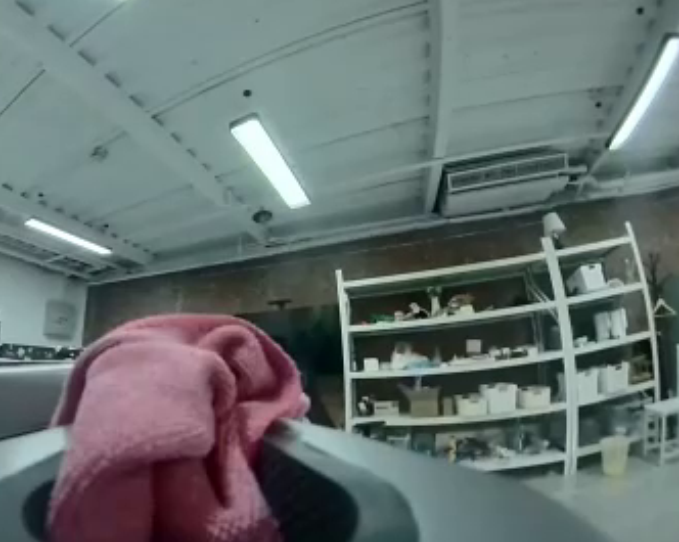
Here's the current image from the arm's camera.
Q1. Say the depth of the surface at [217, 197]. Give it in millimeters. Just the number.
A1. 2921

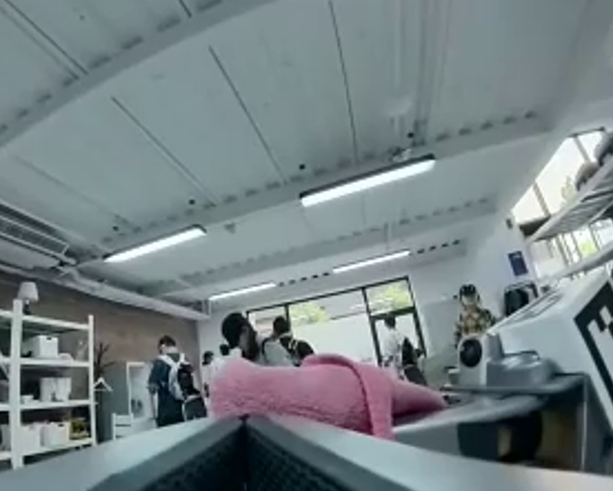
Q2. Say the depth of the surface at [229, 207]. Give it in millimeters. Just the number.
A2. 3517

